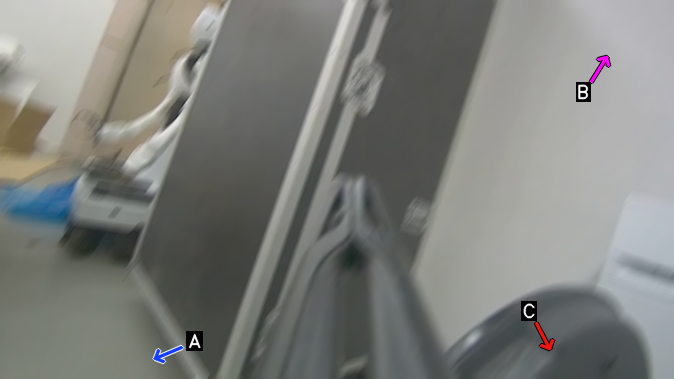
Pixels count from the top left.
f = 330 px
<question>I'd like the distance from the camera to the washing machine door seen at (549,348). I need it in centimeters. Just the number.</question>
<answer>22.1</answer>
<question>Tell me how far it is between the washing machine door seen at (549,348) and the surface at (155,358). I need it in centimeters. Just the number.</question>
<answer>126.7</answer>
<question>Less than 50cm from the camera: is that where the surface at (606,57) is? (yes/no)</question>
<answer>no</answer>
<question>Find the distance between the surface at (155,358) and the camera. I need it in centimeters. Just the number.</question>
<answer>113.0</answer>
